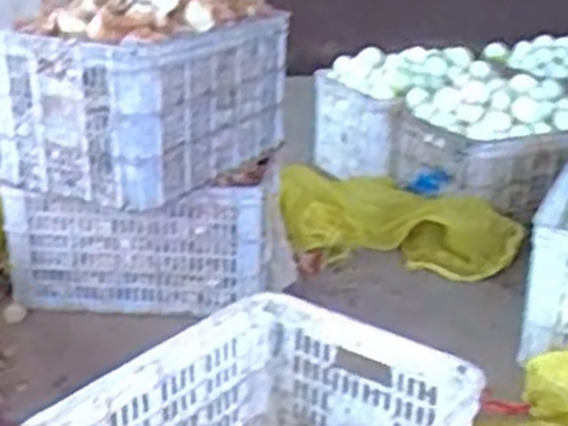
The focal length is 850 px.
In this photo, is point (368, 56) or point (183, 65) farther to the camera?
point (368, 56)

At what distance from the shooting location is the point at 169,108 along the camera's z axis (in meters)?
1.53

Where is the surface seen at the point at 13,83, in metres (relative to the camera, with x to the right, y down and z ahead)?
(-0.479, -0.230, 1.538)

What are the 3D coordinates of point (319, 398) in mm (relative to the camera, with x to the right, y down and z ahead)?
(49, 257, 1183)

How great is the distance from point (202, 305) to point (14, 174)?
43.3 centimetres

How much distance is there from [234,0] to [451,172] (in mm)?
633

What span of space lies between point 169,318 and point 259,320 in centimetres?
56.8

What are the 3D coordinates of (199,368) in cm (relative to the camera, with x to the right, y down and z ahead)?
(-10.9, 20.2, 111.9)

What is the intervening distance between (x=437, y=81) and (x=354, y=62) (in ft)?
0.98

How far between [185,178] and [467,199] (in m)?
0.66

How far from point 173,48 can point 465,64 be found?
3.428 feet

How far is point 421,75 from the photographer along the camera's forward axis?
227.3 centimetres

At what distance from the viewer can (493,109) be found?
1985 mm

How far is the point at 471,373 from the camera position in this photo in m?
1.01

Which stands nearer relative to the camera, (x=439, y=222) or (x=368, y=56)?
(x=439, y=222)

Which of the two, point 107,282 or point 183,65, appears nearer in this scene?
point 183,65

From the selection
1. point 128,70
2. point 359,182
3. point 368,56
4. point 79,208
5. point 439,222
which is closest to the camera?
point 128,70

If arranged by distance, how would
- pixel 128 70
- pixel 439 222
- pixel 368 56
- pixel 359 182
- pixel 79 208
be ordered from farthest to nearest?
pixel 368 56 → pixel 359 182 → pixel 439 222 → pixel 79 208 → pixel 128 70

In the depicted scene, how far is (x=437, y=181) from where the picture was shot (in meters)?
2.01

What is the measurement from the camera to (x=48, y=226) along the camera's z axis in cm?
167.9

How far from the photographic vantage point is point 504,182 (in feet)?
6.29

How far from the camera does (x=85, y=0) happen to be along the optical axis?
151.8 centimetres

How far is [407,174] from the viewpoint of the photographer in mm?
2146
